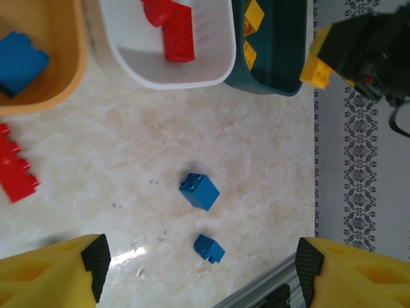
- Should the TCP slide left or right to align with the orange tub at pixel column 71, row 64?
= left
- The orange tub at pixel column 71, row 64: how far in front of the fingers, along the direction the hand points? (in cm) Leave out the unit.
= 14.7
- Gripper-frame vertical error to the orange tub at pixel column 71, row 64? (in cm) Leave out the unit. Positive means up.
= +4.9
